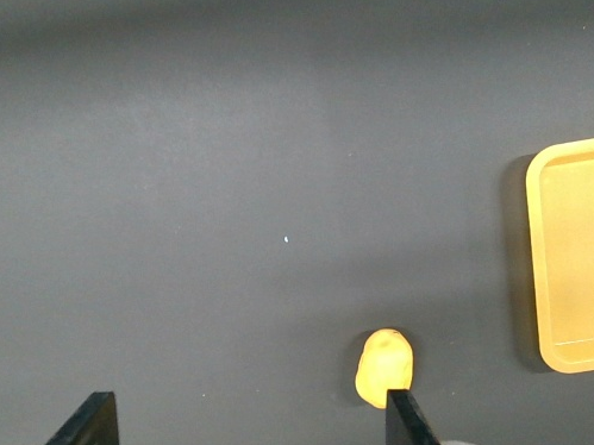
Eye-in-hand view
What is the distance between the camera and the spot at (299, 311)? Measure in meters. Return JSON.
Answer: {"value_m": 0.552}
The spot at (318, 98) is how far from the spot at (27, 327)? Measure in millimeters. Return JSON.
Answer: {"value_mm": 447}
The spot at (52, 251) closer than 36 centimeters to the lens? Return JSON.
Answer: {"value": false}
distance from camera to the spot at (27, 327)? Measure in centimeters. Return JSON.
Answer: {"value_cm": 54.9}
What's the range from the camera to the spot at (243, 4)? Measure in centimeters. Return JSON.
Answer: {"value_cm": 51.9}
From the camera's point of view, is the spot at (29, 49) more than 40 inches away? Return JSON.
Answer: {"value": false}
